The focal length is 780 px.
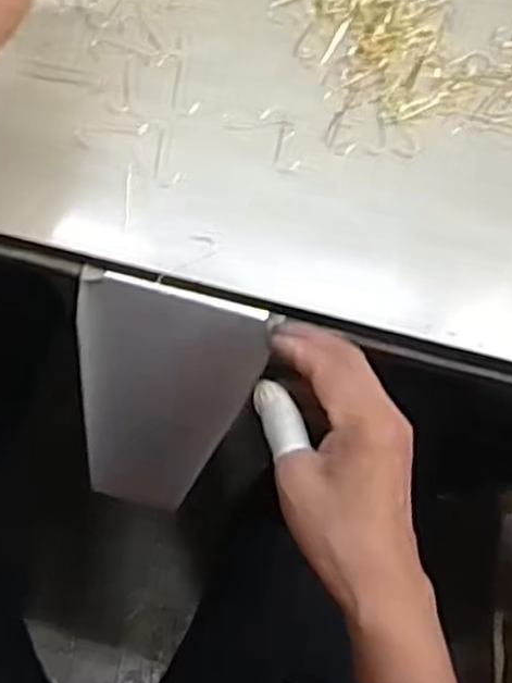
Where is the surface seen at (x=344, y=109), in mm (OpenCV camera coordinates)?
(51, -138, 473)

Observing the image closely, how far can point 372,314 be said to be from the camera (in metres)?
0.448

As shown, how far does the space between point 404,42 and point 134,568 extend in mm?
811

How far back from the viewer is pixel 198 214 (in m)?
0.445

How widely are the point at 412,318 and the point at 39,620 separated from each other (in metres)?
0.782

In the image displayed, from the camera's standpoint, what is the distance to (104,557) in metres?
1.060

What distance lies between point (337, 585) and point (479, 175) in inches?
10.00

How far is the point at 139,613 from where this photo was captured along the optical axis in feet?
3.503

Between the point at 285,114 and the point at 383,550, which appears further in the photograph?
the point at 285,114

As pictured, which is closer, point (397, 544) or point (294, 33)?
point (397, 544)

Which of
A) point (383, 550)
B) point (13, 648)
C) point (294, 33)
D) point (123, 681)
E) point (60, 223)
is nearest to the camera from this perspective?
point (383, 550)

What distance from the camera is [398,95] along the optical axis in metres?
0.479

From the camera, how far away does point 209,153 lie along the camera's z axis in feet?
1.500

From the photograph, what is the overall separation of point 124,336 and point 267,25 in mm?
211

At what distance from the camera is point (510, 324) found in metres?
0.456

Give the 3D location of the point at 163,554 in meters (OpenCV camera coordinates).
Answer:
(-0.131, 0.298, 1.084)

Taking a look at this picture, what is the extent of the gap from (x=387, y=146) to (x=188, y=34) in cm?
13.9

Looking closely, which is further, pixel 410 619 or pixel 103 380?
pixel 103 380

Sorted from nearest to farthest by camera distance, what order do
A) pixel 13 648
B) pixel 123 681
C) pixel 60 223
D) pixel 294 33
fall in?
pixel 60 223 → pixel 294 33 → pixel 13 648 → pixel 123 681

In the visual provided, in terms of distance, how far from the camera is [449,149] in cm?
47.5

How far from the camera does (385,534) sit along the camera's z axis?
36.8 centimetres

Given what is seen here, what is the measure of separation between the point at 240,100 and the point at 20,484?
39.3 centimetres

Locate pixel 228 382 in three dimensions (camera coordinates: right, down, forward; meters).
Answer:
(-0.017, 0.024, 0.468)
